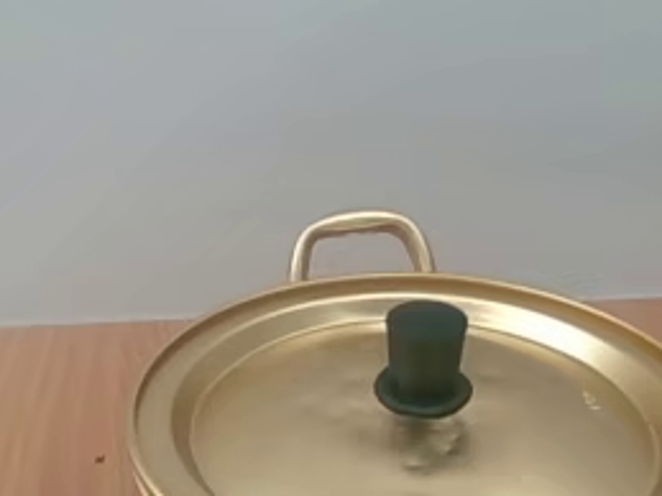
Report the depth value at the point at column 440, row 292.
about 35.3cm

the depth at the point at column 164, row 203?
about 46.4cm

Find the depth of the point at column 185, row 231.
about 47.1cm

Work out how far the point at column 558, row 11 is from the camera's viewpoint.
about 45.1cm

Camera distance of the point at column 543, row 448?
about 27.1cm

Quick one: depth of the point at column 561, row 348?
about 32.6cm

